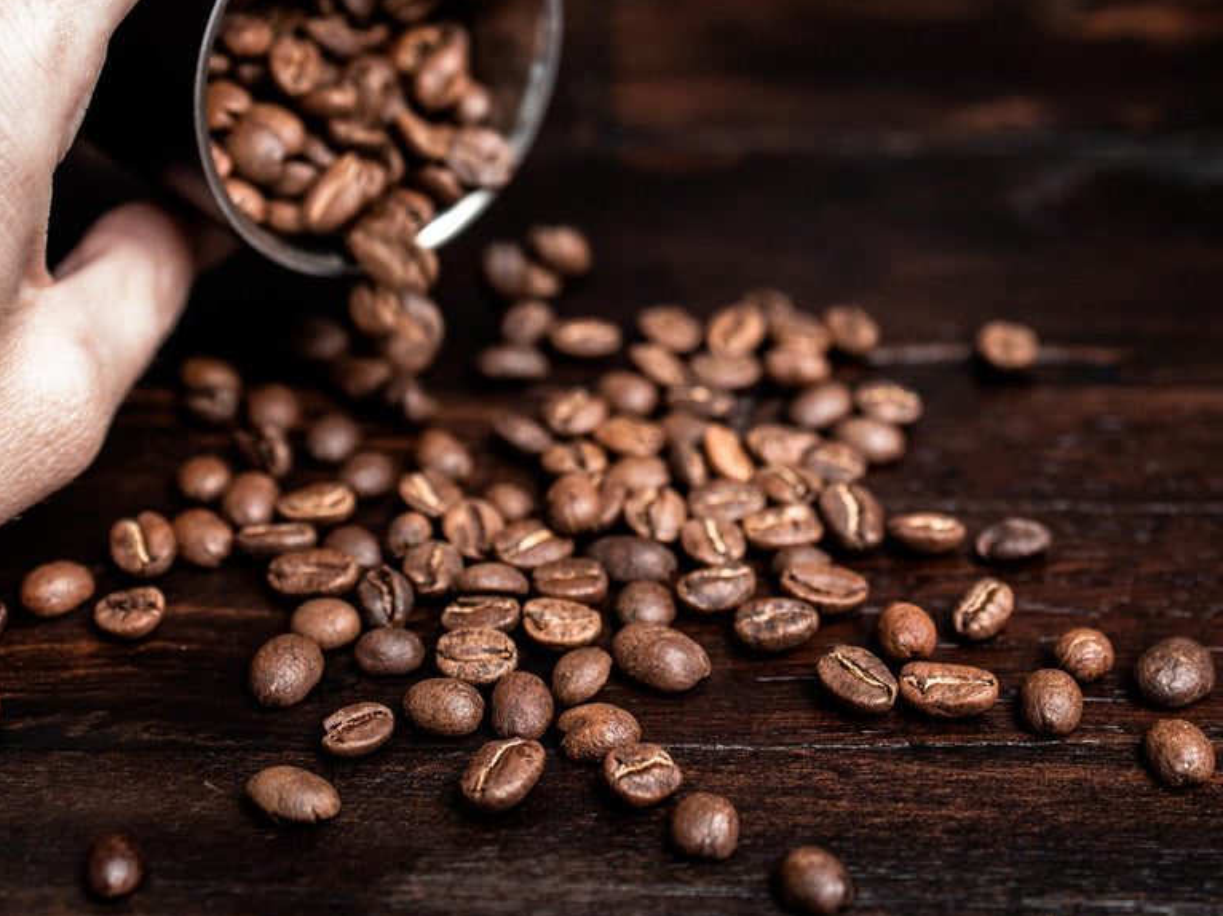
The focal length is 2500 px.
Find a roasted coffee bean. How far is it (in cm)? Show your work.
Pixel: (660, 656)
Endpoints: (610, 642), (709, 674)
Size in pixels = sqrt((709 - 610)**2 + (674 - 642)**2) = 104 px
True size ~ 1.2 cm
Distance from the camera = focal length * true size / size in pixels = 2500 * 1.2 / 104 = 28.8 cm
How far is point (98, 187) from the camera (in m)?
0.37
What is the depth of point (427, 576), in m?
0.31
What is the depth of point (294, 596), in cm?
30.8
